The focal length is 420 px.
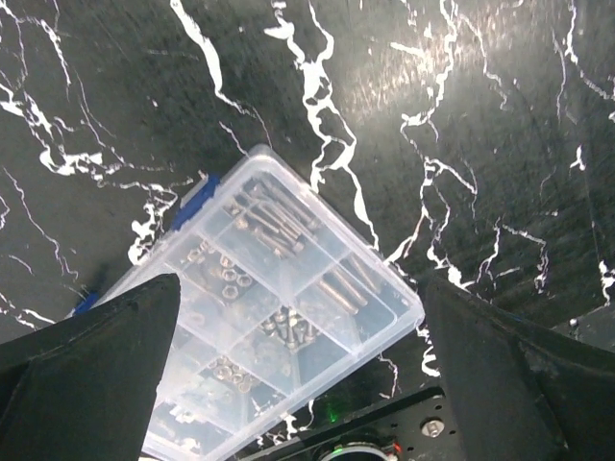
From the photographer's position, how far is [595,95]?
226 mm

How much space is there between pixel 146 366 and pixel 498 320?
9.6 centimetres

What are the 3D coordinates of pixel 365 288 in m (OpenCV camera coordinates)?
(0.032, 0.032, 0.228)

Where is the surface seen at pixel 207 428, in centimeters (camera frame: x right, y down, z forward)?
(-6.8, 13.4, 27.8)

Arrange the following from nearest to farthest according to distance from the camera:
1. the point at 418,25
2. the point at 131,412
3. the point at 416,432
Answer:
the point at 131,412, the point at 418,25, the point at 416,432

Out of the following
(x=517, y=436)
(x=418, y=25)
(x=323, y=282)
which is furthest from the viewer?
(x=323, y=282)

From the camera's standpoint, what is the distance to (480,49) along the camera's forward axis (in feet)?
0.684

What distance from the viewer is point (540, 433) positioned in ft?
0.249

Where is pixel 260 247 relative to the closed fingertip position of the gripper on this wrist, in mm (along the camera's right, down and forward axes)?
(-21, -11, 61)

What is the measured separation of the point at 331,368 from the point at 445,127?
0.507ft

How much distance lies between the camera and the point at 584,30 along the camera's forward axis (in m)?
0.209

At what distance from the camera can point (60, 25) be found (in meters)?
0.186

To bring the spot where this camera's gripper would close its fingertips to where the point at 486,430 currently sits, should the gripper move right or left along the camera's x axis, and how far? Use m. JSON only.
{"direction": "right", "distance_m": 0.046}

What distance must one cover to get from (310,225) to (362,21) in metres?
0.100

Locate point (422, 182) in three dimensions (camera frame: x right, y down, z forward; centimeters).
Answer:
(6.7, -2.8, 24.2)

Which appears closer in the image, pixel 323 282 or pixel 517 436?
pixel 517 436

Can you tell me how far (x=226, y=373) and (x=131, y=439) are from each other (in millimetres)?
155

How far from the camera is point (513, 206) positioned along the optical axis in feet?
0.841

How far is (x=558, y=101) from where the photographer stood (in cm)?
22.6

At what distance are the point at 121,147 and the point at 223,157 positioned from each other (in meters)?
0.052

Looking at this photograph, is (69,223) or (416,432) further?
(416,432)

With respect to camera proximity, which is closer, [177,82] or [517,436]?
[517,436]

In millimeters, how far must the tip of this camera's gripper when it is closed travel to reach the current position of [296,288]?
76

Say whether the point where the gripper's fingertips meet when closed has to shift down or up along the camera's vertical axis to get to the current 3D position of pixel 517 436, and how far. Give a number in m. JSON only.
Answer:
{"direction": "down", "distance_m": 0.023}

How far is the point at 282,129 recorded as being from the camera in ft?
0.718

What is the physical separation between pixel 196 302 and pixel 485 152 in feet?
0.596

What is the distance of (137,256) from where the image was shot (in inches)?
9.79
